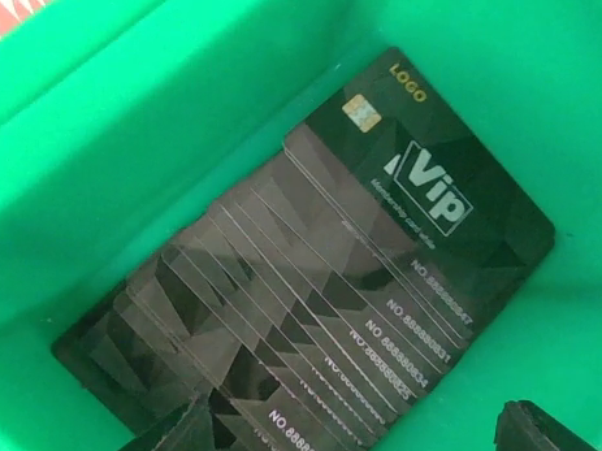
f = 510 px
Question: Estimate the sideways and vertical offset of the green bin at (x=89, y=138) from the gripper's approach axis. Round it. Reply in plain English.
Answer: It's 5 cm to the left and 5 cm up in the gripper's frame.

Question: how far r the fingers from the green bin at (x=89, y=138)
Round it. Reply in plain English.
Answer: 7 cm away.

